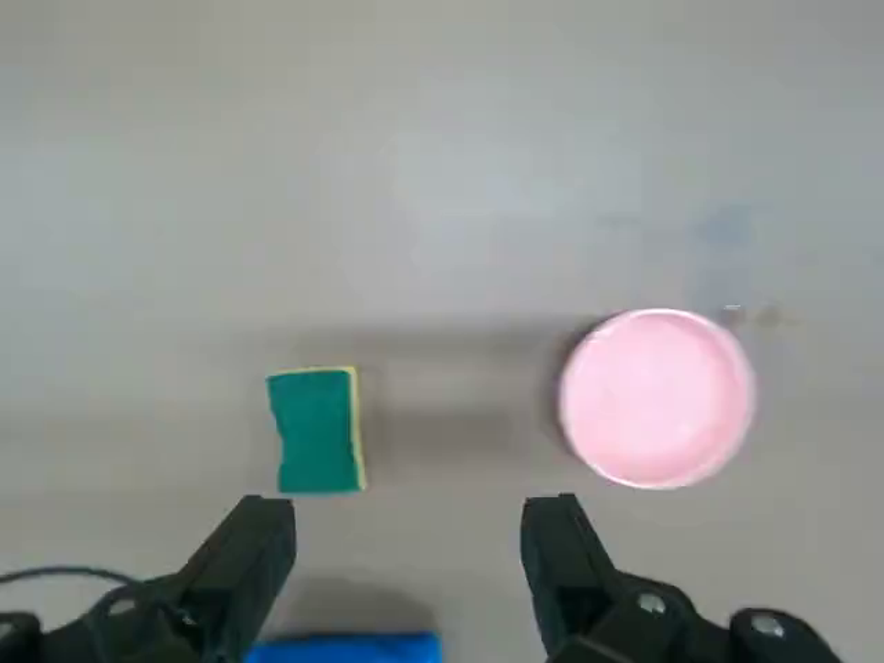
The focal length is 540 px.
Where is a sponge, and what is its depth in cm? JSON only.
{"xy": [315, 430], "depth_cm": 43.5}
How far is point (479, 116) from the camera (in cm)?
41.7
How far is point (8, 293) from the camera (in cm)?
45.4
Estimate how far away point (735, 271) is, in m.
0.427
